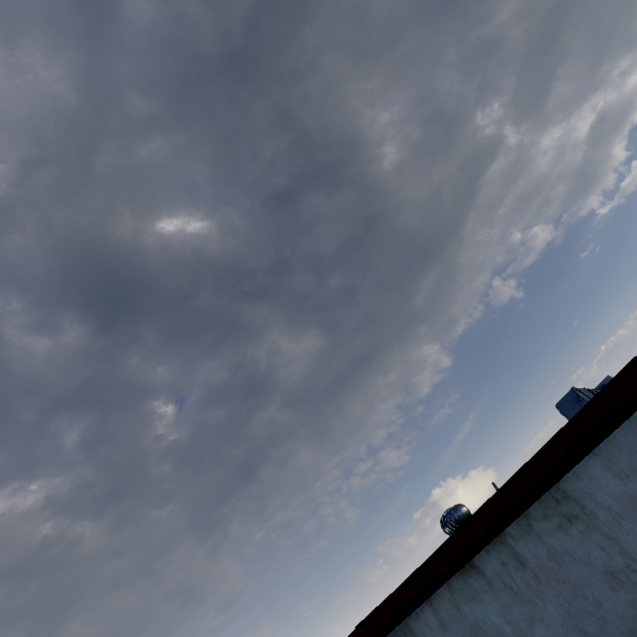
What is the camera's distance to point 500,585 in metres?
3.18

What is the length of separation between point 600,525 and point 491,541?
98cm

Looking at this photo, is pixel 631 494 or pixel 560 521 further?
pixel 560 521

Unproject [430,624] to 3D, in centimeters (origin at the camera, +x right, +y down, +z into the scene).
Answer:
(126, 346, 360)

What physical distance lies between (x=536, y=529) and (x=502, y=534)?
0.35m

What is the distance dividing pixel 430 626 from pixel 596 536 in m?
2.14

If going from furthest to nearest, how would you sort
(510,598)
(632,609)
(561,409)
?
(561,409) → (510,598) → (632,609)

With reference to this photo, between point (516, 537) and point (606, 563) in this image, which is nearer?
point (606, 563)

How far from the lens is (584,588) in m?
2.74

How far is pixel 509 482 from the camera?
320 cm

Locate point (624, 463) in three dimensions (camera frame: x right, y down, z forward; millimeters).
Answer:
(2583, 1222, 2688)

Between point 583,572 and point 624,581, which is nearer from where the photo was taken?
point 624,581

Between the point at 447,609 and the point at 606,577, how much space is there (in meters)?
1.66

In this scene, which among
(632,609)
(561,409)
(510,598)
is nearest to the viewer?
(632,609)

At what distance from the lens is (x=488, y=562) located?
3.29 m

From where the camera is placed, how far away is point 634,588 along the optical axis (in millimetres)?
2533

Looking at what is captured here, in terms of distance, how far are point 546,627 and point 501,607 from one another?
38 cm

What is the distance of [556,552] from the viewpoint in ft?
9.54

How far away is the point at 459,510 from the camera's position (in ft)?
18.7

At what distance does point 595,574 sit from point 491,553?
0.85 meters

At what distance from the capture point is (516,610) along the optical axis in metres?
3.06

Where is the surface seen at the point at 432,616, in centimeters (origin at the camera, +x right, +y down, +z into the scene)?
(129, 337, 360)

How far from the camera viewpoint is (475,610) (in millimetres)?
3303
